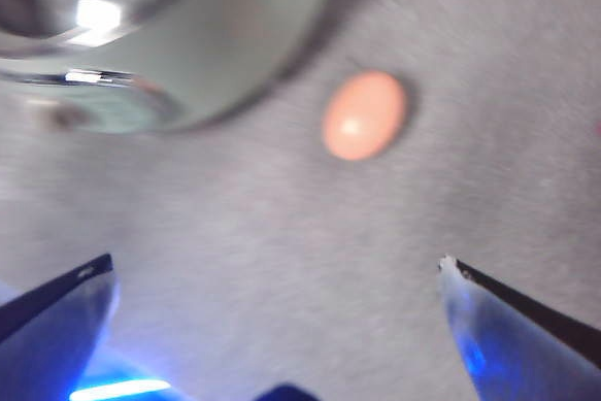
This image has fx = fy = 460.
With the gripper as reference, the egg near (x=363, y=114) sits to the right.
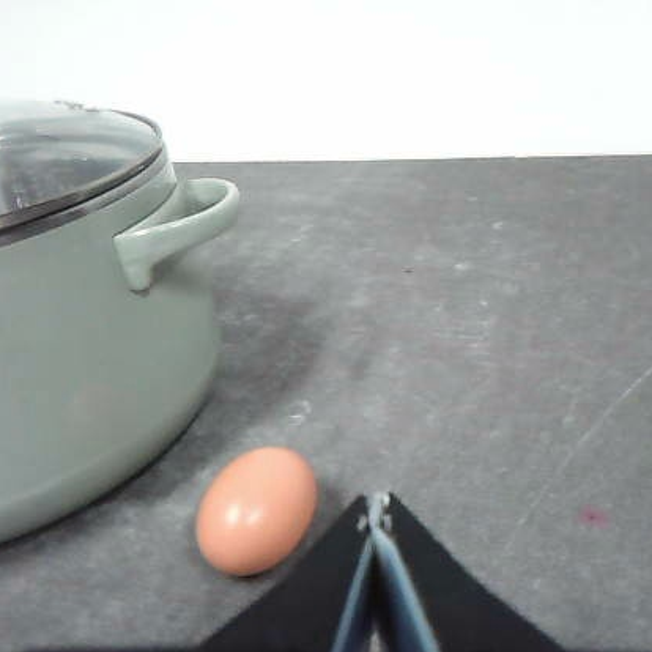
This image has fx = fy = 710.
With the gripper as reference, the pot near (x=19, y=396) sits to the left.
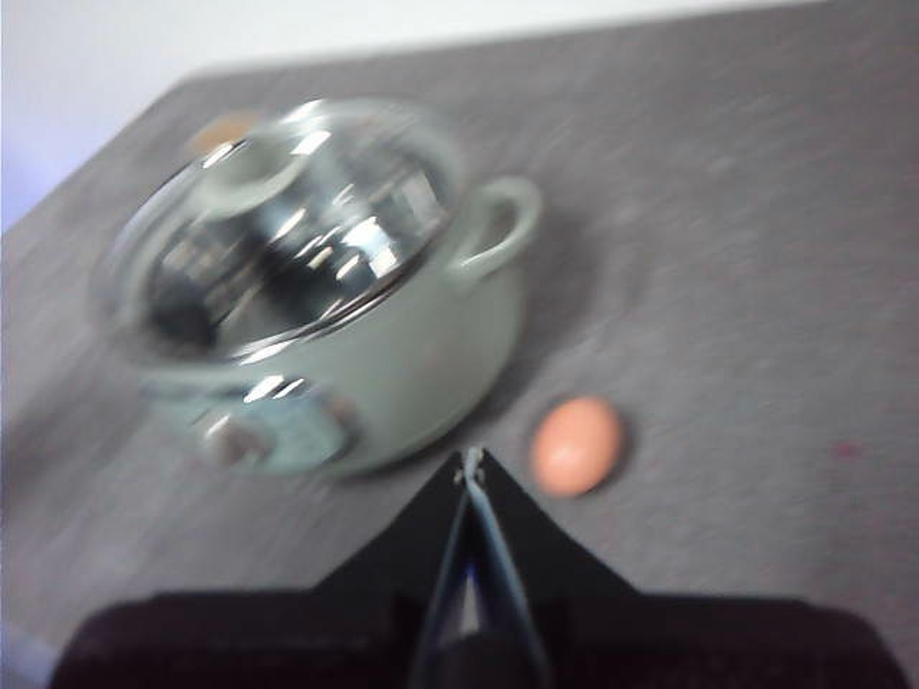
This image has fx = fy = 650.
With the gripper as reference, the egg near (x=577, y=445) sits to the right.
